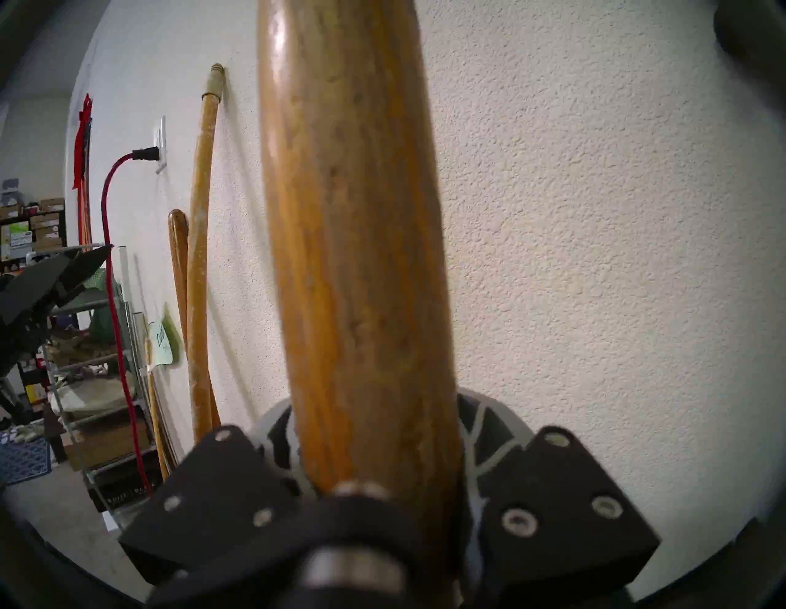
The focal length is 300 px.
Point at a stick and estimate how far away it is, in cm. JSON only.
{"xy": [348, 146], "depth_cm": 5.9}
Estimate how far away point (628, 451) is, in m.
0.21
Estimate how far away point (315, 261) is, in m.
0.06
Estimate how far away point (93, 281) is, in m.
0.78
